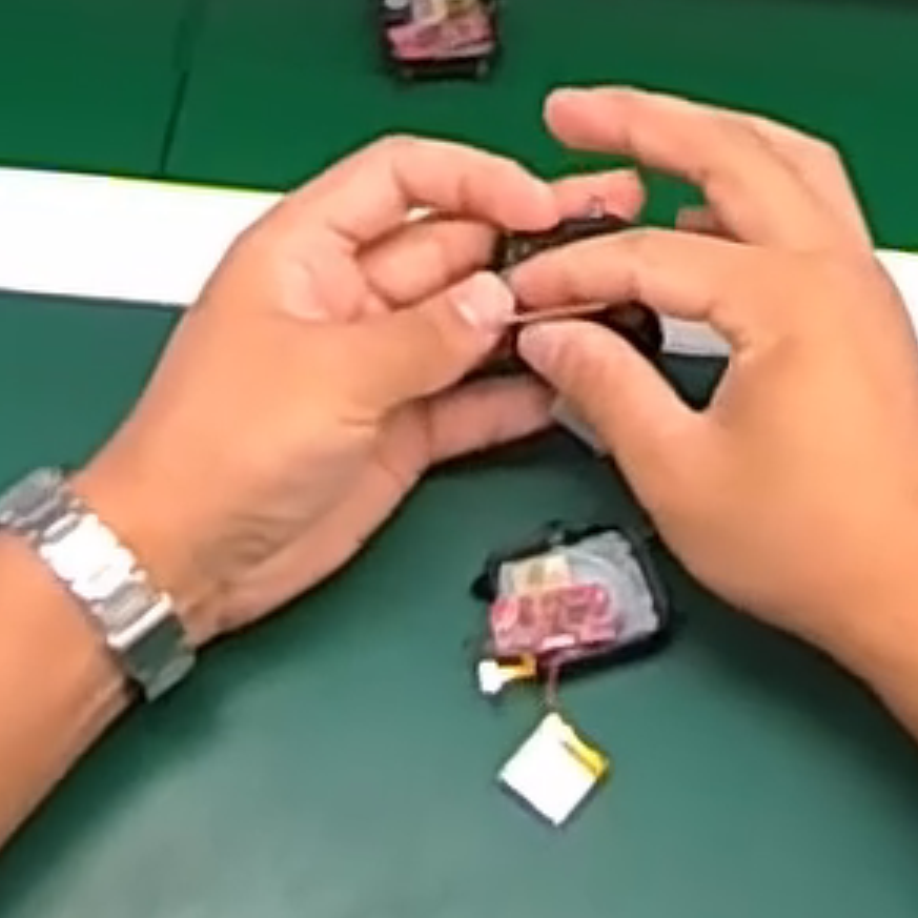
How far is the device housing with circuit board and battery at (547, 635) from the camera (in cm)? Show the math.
Opposite edges: (552, 529), (564, 825)
True size ~ 7.5 cm
Apparent size = sqrt((564 - 552)**2 + (825 - 529)**2) = 296 px
Focal length ~ 1900 px
Depth = focal length * true size / apparent size = 1900 * 7.5 / 296 = 48.1 cm
